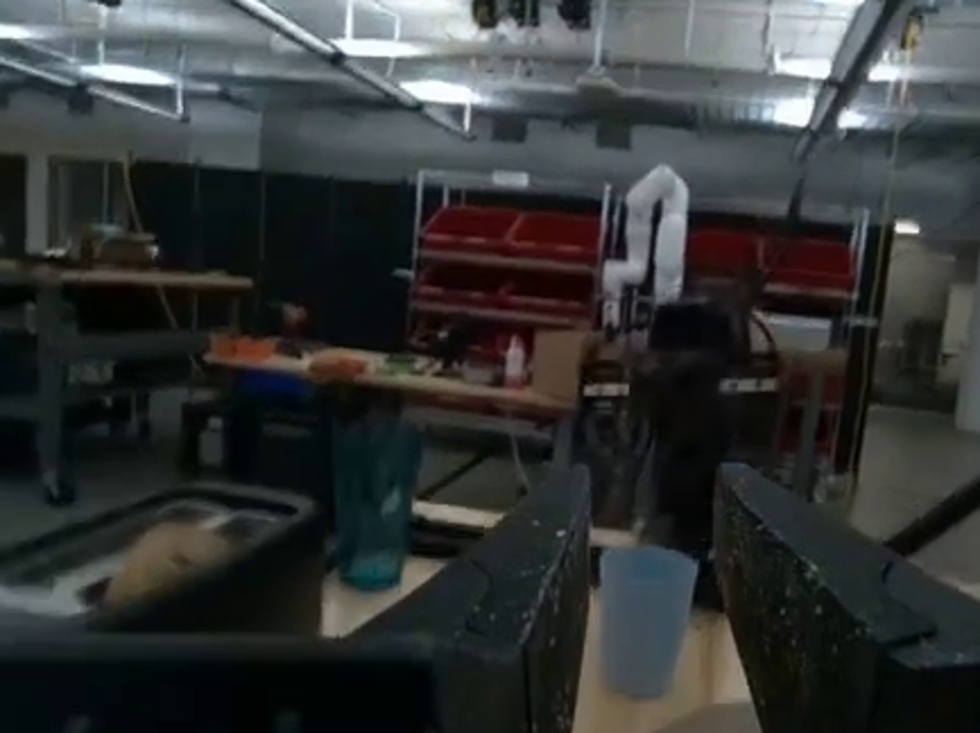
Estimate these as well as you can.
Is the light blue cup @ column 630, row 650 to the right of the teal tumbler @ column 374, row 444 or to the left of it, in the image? right
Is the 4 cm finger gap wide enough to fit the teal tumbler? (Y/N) N
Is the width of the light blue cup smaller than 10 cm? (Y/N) Y
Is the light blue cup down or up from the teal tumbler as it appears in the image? down
